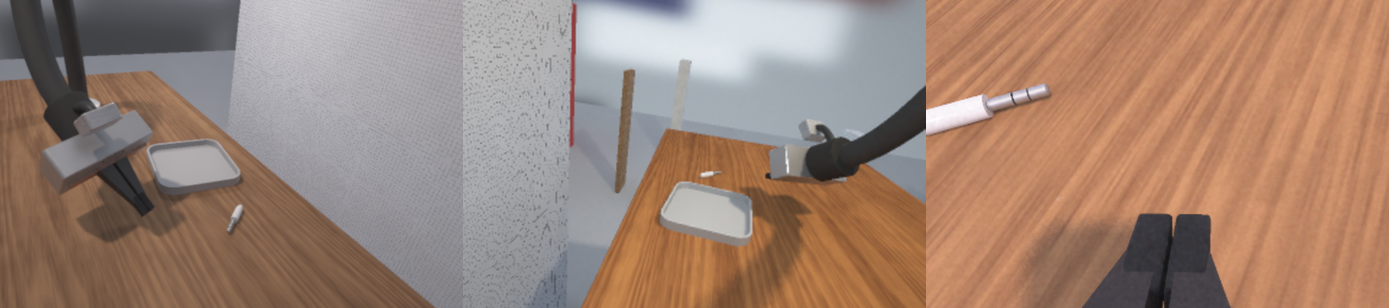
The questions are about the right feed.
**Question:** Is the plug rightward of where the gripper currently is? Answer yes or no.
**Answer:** no

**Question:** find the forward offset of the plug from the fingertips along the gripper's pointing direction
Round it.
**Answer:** 9 cm

